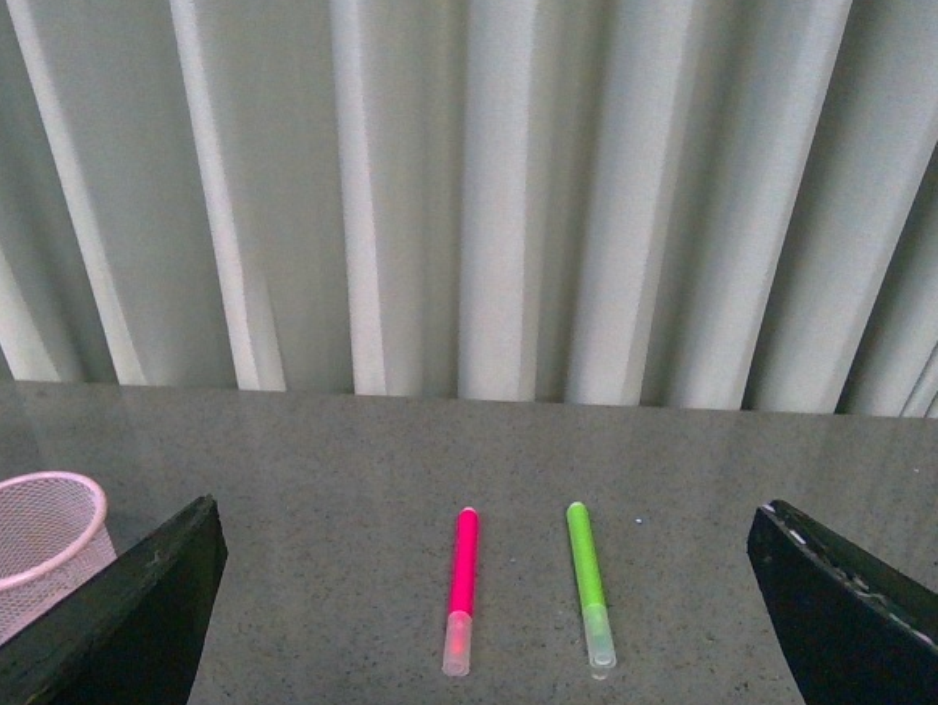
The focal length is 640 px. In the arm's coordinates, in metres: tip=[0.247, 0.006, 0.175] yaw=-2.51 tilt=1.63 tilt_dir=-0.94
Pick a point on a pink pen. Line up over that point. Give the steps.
Pink pen: pixel (466, 542)
Spot straight below the gripper: below the image
Gap right in the image: about 0.015 m
Gap up in the image: about 0.271 m
Image right, in the arm's axes = (cos(yaw), sin(yaw)) = (cos(-2.51), sin(-2.51)) = (-0.807, -0.590)
Image up, in the arm's axes = (-sin(yaw), cos(yaw)) = (0.590, -0.807)
Move = gap right * image right + gap up * image up = 0.015 * (-0.807, -0.590) + 0.271 * (0.590, -0.807) = (0.148, -0.228) m
New position = tip + move = (0.247, 0.006) + (0.148, -0.228) = (0.395, -0.222) m
Length of the move = sqrt(0.148^2 + (-0.228)^2) = 0.272 m
Lined up to begin with (within 0.02 m)? 0.272 >= 0.02, so no
